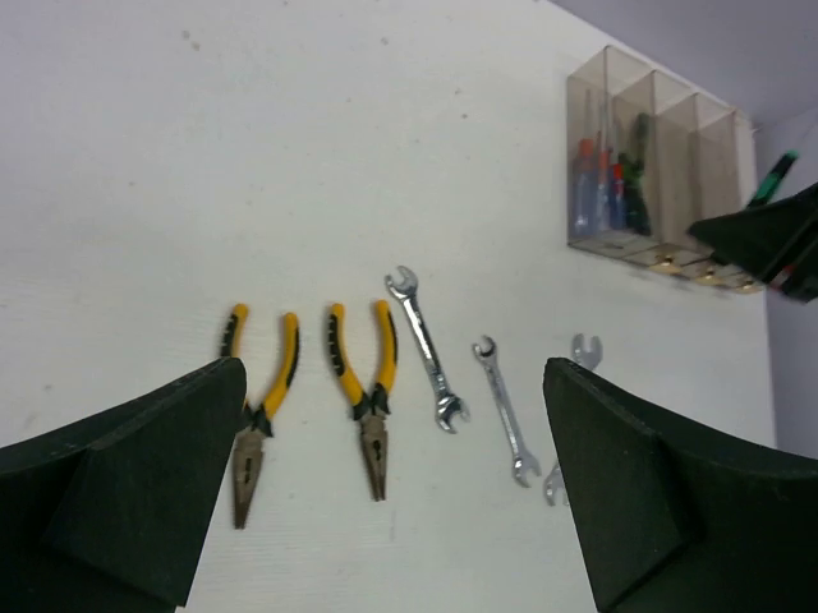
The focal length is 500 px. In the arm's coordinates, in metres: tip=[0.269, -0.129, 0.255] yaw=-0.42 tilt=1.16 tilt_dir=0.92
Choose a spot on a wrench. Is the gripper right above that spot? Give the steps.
Wrench: pixel (404, 290)
Spot straight below the gripper: (244, 401)
Gap right in the picture ≈ 0.129 m
Gap up in the picture ≈ 0.099 m
Picture right, in the arm's axes = (cos(yaw), sin(yaw)) = (cos(-0.42), sin(-0.42)) = (0.913, -0.408)
Picture up, in the arm's axes = (-sin(yaw), cos(yaw)) = (0.408, 0.913)
Move = gap right · picture right + gap up · picture up = 0.129 · (0.913, -0.408) + 0.099 · (0.408, 0.913) = (0.158, 0.038) m
New position = tip + move = (0.269, -0.129) + (0.158, 0.038) = (0.427, -0.091) m
Length of the move = √(0.158² + 0.038²) = 0.163 m
Lined up (within 0.02 m)? 0.163 ≥ 0.02, so no
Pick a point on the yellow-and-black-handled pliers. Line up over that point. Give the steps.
Yellow-and-black-handled pliers: pixel (371, 409)
Spot straight below the gripper: (244, 401)
Gap right in the picture ≈ 0.097 m
Gap up in the picture ≈ -0.005 m
Picture right, in the arm's axes = (cos(yaw), sin(yaw)) = (cos(-0.42), sin(-0.42)) = (0.913, -0.408)
Picture up, in the arm's axes = (-sin(yaw), cos(yaw)) = (0.408, 0.913)
Move = gap right · picture right + gap up · picture up = 0.097 · (0.913, -0.408) + (-0.005) · (0.408, 0.913) = (0.087, -0.044) m
New position = tip + move = (0.269, -0.129) + (0.087, -0.044) = (0.356, -0.173) m
Length of the move = √(0.087² + (-0.044)²) = 0.097 m
Lined up before the move (within 0.02 m)? 0.097 ≥ 0.02, so no
